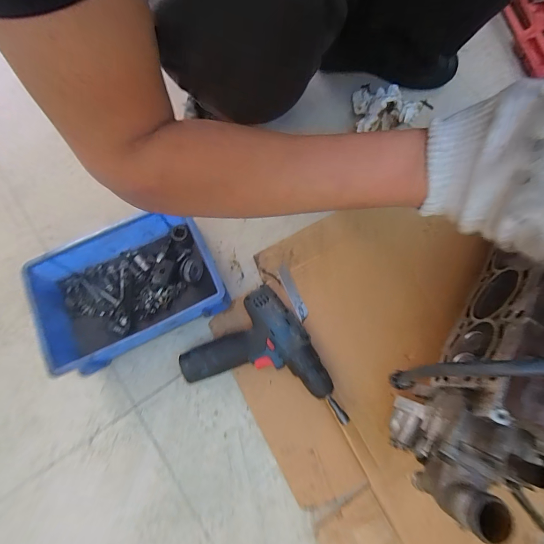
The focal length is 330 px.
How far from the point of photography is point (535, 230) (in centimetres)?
19.0

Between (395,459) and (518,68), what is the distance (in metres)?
0.744

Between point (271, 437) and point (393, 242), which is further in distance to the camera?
point (393, 242)

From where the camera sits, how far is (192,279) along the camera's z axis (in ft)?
1.595

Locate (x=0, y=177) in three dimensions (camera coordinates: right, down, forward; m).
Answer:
(-0.479, -0.166, 0.578)

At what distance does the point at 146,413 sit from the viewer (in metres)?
0.492

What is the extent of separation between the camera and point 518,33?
24.89 inches

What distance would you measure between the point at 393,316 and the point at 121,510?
491 millimetres

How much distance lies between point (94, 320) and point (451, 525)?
596mm

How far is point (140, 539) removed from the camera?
45.5cm

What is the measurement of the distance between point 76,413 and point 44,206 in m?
0.349

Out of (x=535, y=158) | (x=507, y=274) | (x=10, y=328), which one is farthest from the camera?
(x=10, y=328)

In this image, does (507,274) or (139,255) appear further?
(139,255)

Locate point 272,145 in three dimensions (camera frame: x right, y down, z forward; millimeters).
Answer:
(0, -98, 253)

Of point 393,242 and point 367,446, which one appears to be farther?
point 393,242

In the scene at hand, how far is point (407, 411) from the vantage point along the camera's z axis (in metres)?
0.425

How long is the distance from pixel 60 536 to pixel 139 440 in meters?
0.151

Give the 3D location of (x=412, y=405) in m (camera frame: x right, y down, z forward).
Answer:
(0.181, 0.173, 0.424)

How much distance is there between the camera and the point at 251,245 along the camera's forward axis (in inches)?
21.81

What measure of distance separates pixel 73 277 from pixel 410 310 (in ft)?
1.790

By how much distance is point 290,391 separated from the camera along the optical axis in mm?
497

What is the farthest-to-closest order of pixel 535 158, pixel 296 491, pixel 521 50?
pixel 521 50, pixel 296 491, pixel 535 158

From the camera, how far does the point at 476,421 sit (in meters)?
0.315
